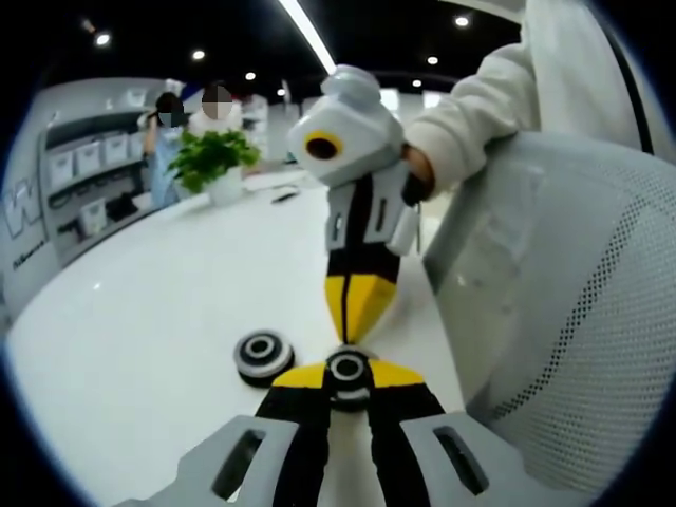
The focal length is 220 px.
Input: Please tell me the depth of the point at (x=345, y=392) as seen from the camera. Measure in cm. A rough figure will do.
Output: Estimated at 11 centimeters.
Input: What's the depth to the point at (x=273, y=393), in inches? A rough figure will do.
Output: I'd say 3 inches.
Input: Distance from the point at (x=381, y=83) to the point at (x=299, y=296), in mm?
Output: Roughly 5349 millimeters in a straight line.
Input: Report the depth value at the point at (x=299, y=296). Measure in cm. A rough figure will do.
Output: Roughly 22 centimeters.
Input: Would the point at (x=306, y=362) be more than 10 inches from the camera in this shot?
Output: Nope
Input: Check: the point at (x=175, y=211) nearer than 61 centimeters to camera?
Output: Nope
